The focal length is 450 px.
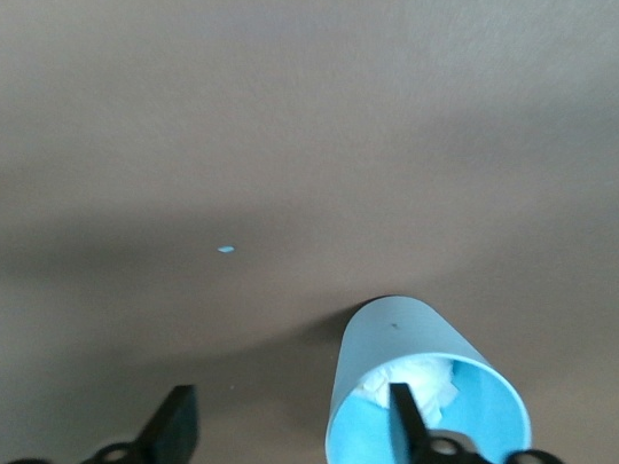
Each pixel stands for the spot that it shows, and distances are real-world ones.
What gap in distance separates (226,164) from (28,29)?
10.7cm

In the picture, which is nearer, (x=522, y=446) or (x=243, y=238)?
(x=522, y=446)

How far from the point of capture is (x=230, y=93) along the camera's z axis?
21.0 cm

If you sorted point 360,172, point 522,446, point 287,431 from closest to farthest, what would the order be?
point 522,446 < point 360,172 < point 287,431

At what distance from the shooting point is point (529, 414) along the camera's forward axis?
0.804 ft

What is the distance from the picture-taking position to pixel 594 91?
0.679 ft

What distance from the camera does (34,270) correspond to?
0.761 ft

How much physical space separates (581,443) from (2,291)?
0.334 m

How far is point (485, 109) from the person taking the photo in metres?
0.210

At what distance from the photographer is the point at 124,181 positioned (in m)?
0.221

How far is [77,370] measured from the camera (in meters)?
0.245

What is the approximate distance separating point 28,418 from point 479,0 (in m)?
0.322

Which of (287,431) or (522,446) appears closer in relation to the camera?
(522,446)

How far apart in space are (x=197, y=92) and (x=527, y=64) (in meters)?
0.156

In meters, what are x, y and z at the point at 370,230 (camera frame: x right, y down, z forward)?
(0.031, -0.001, 0.223)

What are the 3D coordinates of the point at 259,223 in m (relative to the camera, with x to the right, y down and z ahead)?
(-0.025, -0.004, 0.224)

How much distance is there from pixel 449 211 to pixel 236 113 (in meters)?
0.115

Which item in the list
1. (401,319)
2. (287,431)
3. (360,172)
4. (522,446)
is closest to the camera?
(522,446)

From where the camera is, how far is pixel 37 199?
0.735 ft

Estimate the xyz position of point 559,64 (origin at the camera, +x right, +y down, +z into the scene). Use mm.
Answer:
(118, -79, 205)

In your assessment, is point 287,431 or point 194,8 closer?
point 194,8

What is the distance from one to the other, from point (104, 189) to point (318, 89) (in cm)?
11.6

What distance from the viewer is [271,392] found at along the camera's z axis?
0.244 metres
